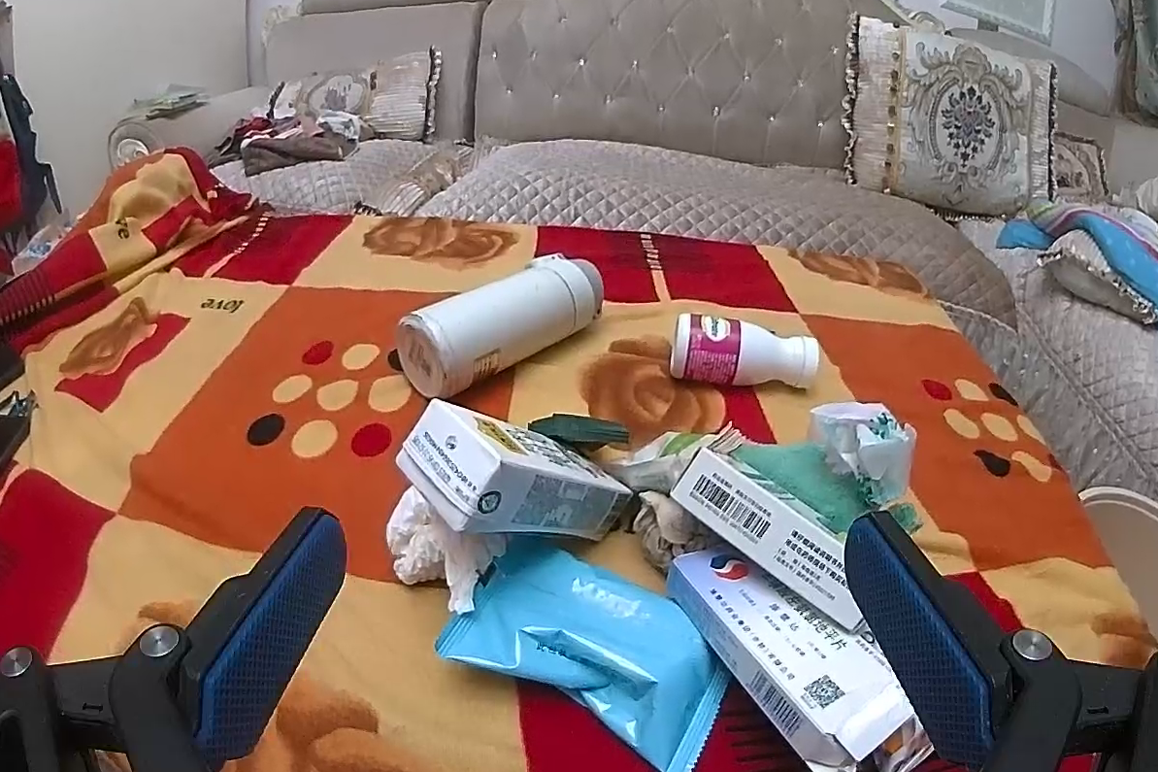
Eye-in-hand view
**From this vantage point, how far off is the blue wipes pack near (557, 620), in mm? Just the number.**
238

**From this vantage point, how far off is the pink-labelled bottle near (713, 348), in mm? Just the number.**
425

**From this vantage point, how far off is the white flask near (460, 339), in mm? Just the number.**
390

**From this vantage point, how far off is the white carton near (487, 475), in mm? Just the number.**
217

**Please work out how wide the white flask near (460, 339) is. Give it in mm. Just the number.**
60

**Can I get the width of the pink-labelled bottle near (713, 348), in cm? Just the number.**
4.6

